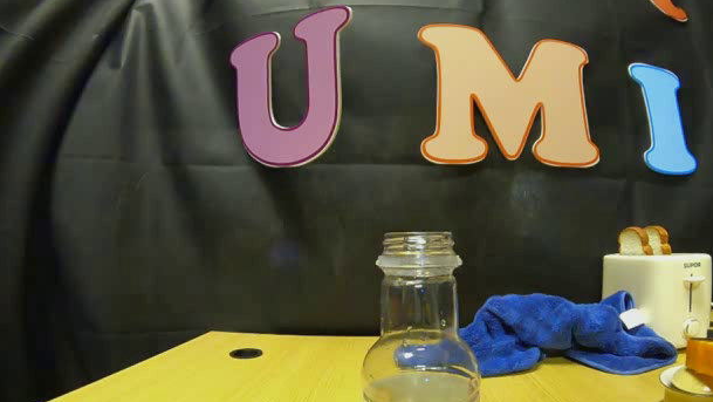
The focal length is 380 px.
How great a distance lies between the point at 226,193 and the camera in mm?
681

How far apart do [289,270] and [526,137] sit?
19.66 inches

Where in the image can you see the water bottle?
(422, 388)

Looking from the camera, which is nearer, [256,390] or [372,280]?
[256,390]

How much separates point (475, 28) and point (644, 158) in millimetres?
450

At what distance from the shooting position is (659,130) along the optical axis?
0.567m

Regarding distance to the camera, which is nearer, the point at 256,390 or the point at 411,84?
the point at 256,390

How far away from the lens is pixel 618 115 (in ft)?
1.988

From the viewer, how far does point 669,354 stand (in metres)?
0.305

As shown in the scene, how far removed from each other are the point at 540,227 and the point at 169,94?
0.809 meters

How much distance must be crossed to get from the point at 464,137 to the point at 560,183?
0.652 feet

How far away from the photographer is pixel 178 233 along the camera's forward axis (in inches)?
26.61

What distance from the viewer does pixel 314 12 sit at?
0.719 meters

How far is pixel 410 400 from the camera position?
0.134 meters

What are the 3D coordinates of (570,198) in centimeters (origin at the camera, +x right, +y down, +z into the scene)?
(38.1, -1.6, 59.8)

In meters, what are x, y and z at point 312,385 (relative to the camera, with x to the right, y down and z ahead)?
(-0.061, 0.239, 0.390)

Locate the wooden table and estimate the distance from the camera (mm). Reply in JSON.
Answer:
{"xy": [171, 400], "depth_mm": 333}

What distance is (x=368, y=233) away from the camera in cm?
63.3

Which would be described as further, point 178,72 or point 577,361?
point 178,72
